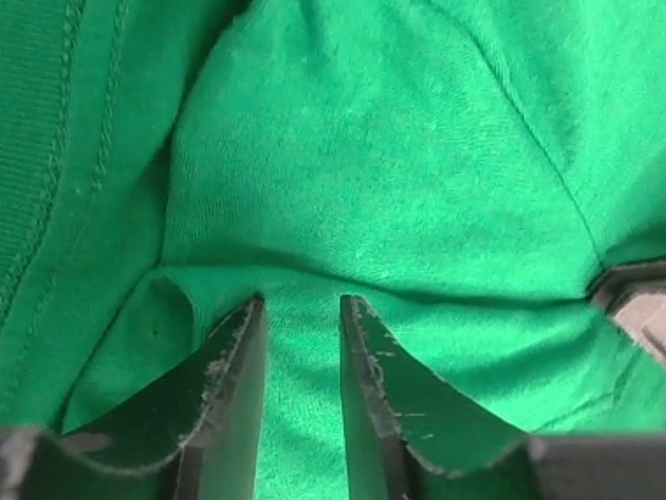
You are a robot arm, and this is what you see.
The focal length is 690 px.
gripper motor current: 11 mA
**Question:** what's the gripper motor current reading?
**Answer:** The gripper motor current reads 11 mA.

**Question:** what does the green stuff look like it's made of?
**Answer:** It looks like a soft knit fabric.

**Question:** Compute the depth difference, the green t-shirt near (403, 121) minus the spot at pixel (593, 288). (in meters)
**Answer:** -0.090 m.

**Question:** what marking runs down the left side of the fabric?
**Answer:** There are lines of stitching running along it.

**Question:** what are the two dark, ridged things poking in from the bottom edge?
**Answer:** the gripper's fingers

